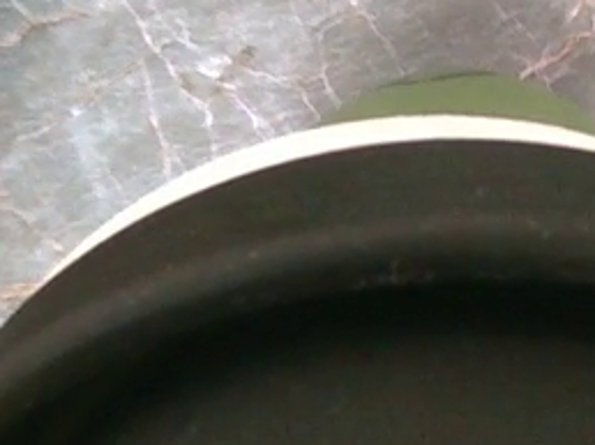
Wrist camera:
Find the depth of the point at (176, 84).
212 mm.

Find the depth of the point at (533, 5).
192 mm.

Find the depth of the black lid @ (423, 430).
49 mm.

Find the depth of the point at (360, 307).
57 mm.

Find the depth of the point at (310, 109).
208 mm.

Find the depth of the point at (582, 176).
58 mm.

